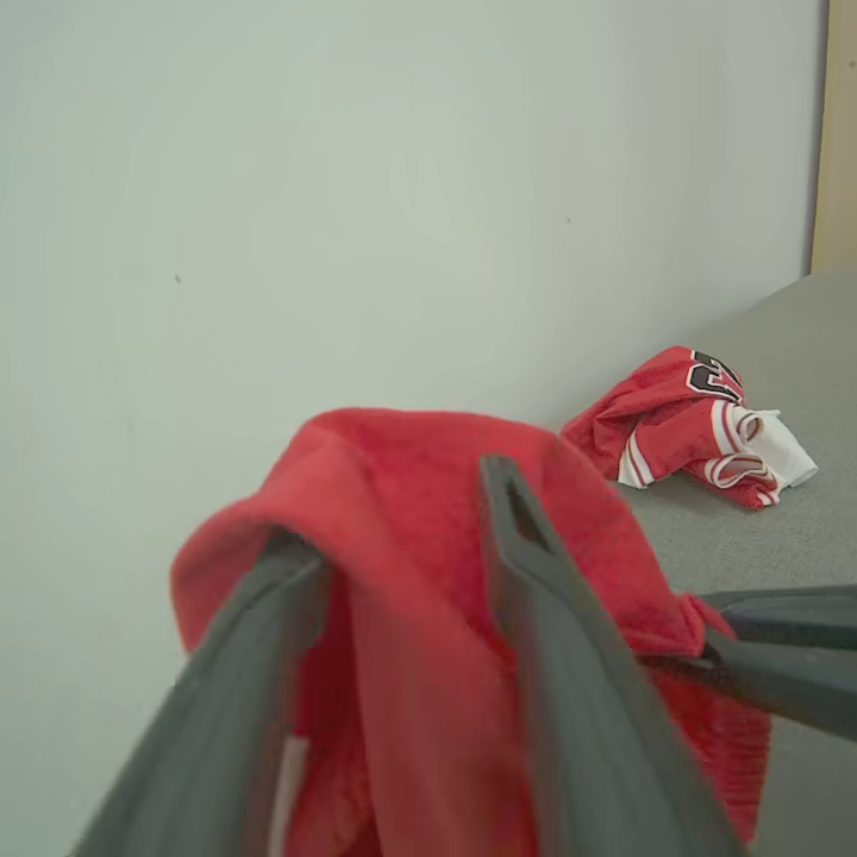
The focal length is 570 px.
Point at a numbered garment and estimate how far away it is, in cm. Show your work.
Pixel: (670, 424)
Endpoints: (624, 381), (758, 507)
Span in the image = sqrt((758 - 624)**2 + (507 - 381)**2) = 184 px
Physical span ~ 15.7 cm
Distance = focal length * physical span / span in the image = 570 * 15.7 / 184 = 48.6 cm
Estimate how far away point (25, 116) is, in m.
0.419
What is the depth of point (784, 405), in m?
0.594
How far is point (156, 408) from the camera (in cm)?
53.1
